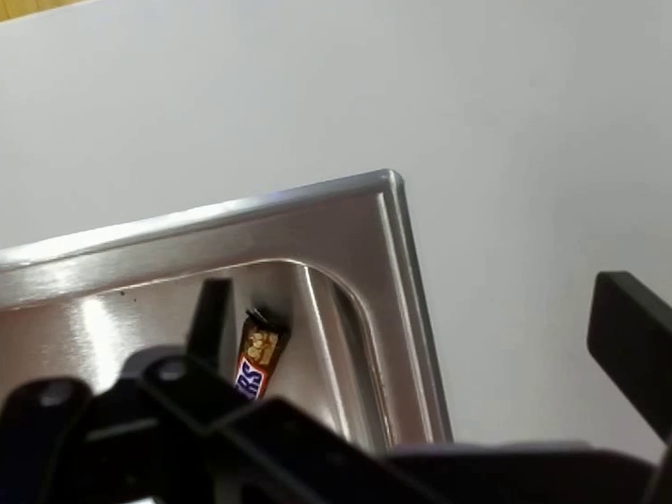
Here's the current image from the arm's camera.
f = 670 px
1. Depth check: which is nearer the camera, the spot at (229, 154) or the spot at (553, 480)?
the spot at (553, 480)
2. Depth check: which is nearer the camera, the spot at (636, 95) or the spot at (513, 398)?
the spot at (636, 95)
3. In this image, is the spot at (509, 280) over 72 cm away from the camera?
no
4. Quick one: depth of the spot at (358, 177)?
about 33.0 cm
